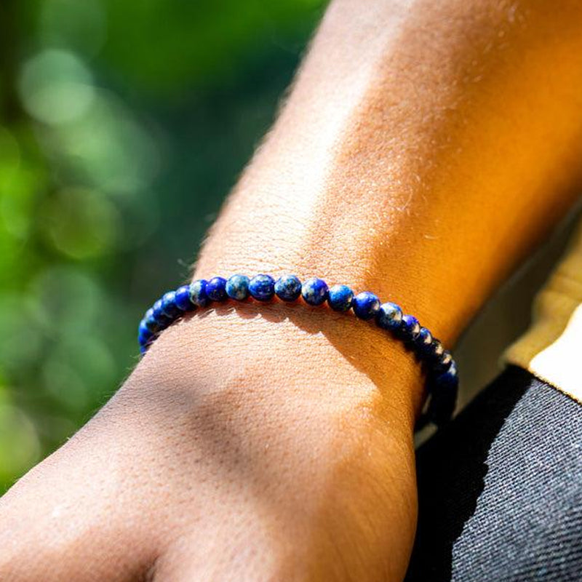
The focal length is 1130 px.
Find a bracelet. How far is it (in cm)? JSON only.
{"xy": [319, 296], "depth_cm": 24.7}
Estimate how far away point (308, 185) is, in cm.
25.9
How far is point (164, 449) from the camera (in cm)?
23.4
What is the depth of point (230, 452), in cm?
23.4
